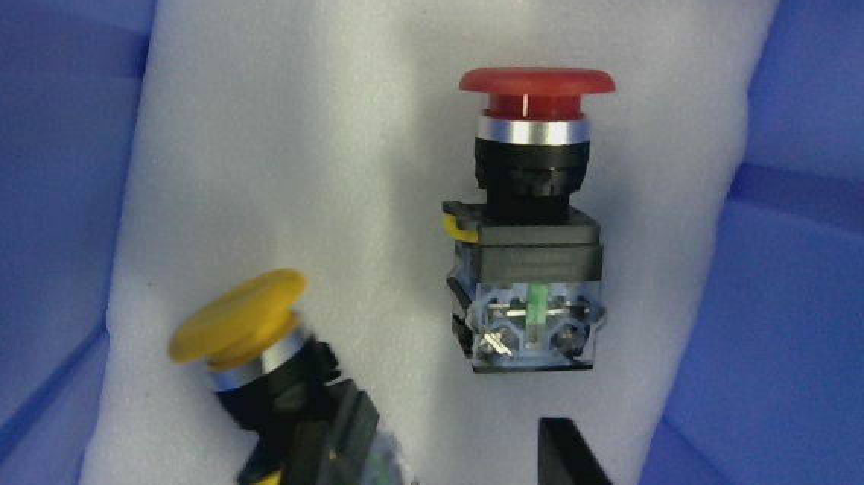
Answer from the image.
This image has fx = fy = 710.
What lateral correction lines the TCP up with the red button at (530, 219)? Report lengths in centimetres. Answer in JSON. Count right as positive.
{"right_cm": 2.9}
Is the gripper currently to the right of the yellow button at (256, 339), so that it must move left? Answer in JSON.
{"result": true}
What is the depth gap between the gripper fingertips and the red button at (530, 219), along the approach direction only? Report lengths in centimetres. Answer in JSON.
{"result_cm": 3.8}
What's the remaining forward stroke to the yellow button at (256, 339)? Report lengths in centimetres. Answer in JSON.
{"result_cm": 3.4}
